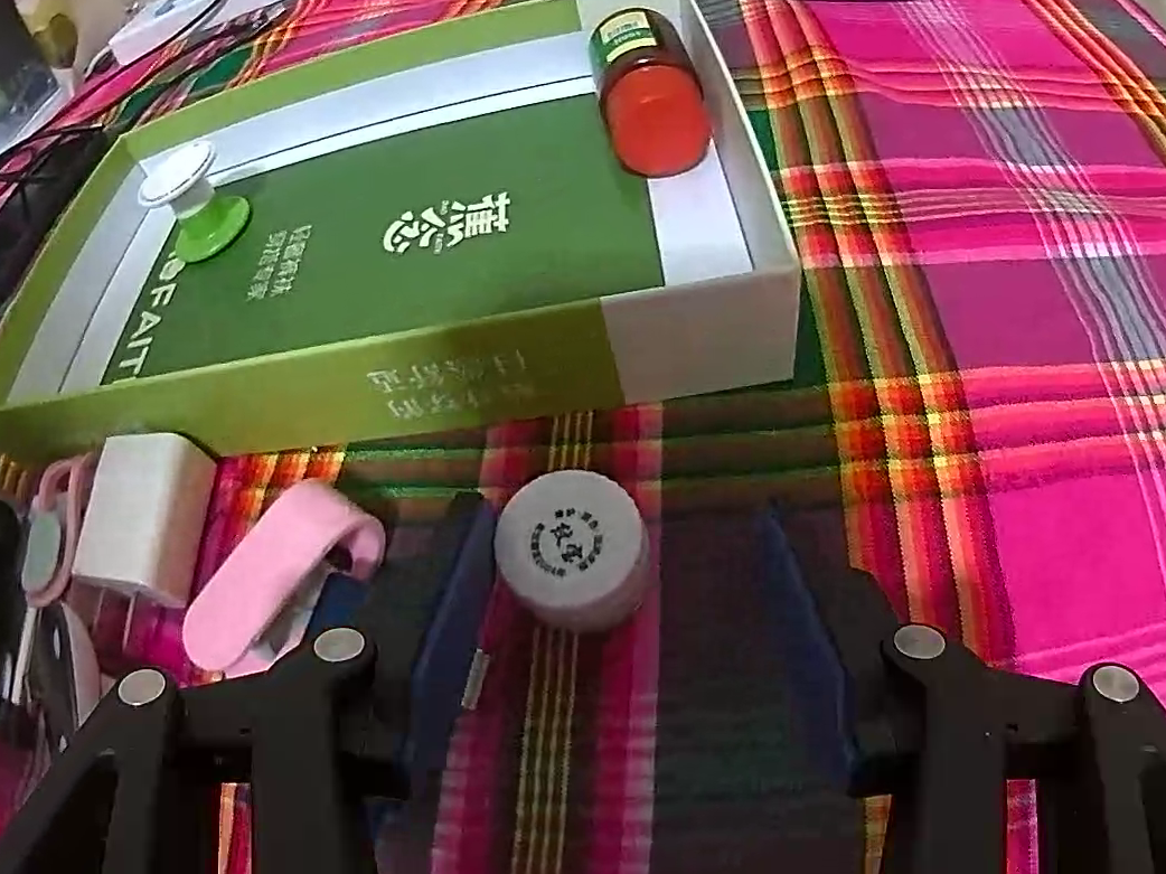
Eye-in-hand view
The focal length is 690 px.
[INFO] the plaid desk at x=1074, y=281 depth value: 0.15 m
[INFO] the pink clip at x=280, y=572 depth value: 0.11 m
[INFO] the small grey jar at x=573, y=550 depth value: 0.12 m
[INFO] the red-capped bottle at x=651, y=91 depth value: 0.18 m
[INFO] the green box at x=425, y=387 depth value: 0.14 m
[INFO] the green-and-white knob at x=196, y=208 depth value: 0.20 m
